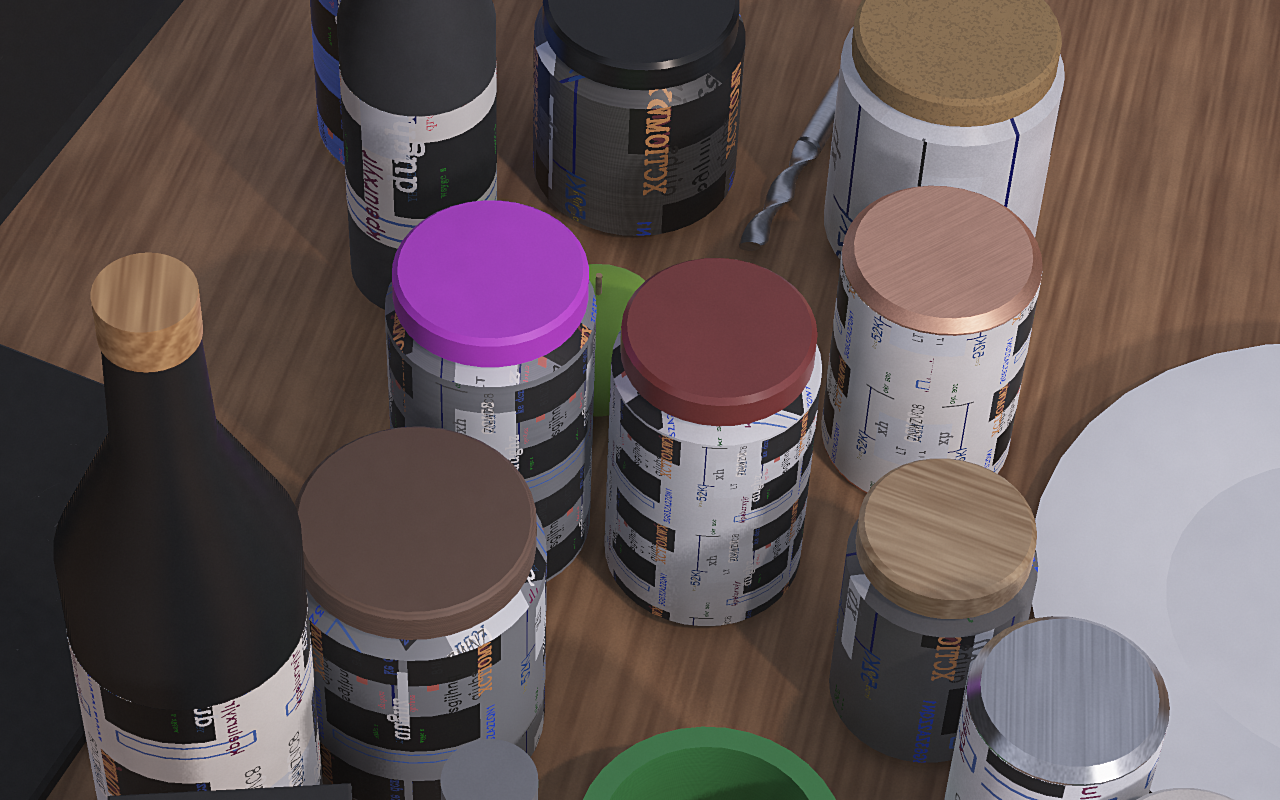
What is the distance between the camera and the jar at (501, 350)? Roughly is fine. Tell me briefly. The jar at (501, 350) sits 1.08 m from the camera.
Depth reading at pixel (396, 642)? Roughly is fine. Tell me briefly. The camera's distance to pixel (396, 642) comes out to 1.05 m.
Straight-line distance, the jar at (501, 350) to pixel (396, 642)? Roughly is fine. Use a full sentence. Going straight from the jar at (501, 350) to pixel (396, 642) covers 0.11 m.
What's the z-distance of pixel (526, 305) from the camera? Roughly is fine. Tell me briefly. The camera's distance to pixel (526, 305) comes out to 1.09 m.
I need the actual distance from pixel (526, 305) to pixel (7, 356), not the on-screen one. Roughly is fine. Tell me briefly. From pixel (526, 305) to pixel (7, 356) it is 0.26 m.
